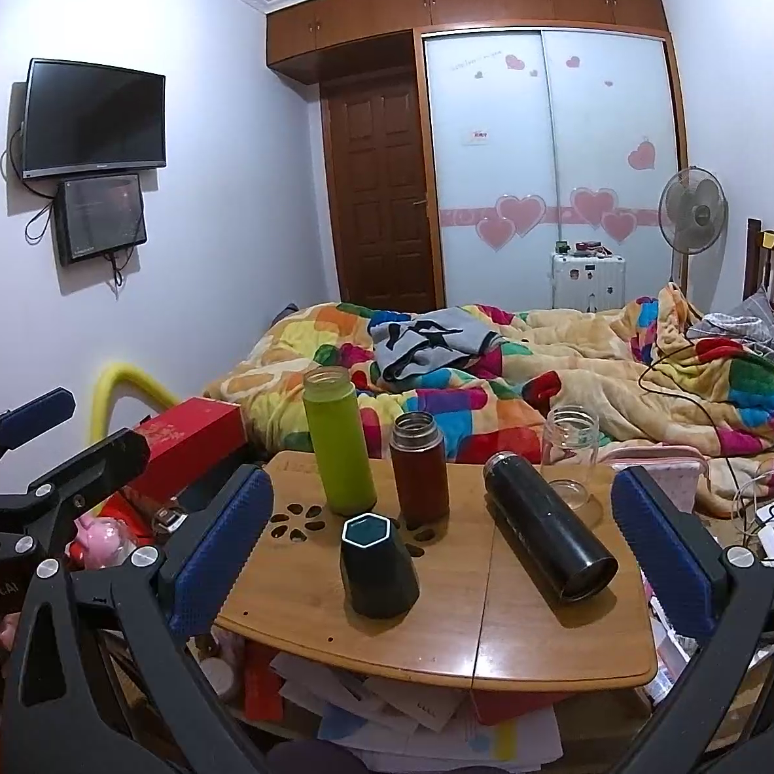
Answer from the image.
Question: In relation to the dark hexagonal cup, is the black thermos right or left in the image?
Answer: right

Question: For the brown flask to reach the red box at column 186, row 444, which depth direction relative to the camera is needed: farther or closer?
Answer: farther

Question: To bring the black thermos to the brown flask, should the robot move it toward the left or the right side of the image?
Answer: left

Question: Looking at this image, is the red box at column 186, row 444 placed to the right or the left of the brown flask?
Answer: left

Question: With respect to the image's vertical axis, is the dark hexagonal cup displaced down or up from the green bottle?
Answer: down

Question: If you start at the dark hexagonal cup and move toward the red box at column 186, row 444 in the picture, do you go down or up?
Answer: up

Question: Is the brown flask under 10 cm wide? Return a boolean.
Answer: true

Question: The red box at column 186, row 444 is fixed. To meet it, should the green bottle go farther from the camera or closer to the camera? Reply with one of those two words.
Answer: farther

